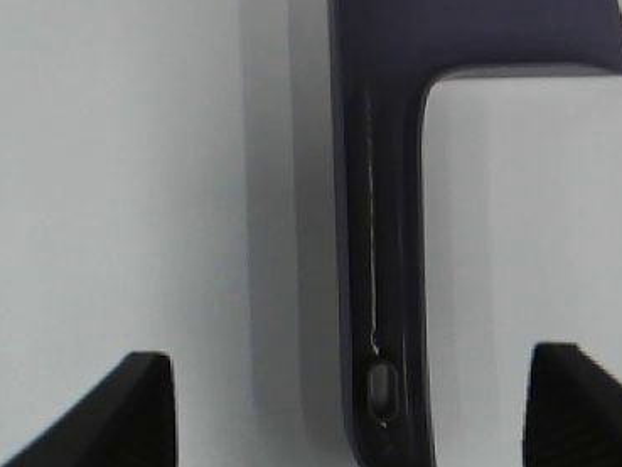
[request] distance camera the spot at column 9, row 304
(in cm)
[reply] Approximately 27.6 centimetres.
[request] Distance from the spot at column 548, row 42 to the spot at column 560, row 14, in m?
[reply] Approximately 0.012 metres.
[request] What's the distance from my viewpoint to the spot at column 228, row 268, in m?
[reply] Approximately 0.286 metres.
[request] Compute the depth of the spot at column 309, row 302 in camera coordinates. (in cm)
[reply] Approximately 29.1 centimetres.
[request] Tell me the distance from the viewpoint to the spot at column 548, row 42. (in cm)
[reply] Approximately 29.8 centimetres.
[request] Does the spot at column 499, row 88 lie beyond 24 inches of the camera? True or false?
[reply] False.
